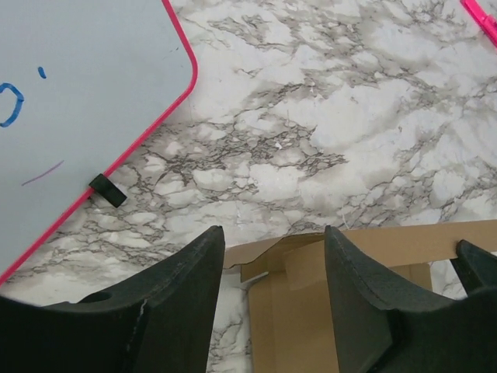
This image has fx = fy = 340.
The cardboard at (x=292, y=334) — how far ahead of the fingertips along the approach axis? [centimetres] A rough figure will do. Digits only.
3

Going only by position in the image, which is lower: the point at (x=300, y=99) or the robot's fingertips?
the robot's fingertips

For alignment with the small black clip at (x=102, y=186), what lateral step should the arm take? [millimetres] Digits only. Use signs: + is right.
-140

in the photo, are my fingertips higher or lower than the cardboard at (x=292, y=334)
higher

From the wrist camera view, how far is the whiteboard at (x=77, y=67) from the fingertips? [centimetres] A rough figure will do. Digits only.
18

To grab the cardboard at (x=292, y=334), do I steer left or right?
right

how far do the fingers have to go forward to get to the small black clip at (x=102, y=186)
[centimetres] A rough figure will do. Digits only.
9

